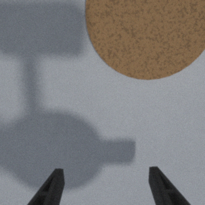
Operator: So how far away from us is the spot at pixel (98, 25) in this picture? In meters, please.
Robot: Around 0.140 m.
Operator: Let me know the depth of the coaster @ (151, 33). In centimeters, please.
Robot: Around 14.1 cm.
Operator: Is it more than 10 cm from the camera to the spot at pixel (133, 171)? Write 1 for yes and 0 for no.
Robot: 1
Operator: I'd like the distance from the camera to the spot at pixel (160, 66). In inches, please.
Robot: Around 5.8 in.
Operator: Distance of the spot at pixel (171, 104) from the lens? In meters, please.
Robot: Around 0.162 m.
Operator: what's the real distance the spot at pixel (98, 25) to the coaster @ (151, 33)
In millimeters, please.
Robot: Around 39 mm.
